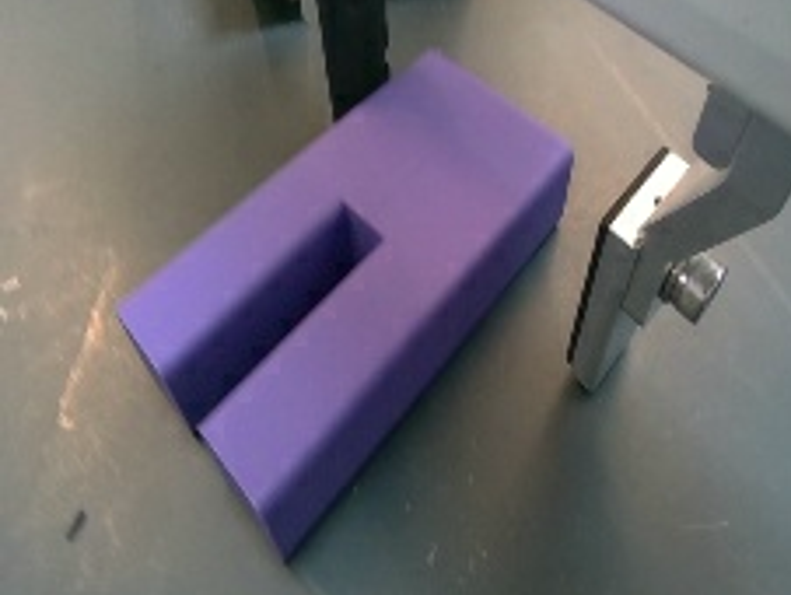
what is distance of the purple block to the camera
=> 5.1 inches.
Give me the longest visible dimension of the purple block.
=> 4.0 inches.
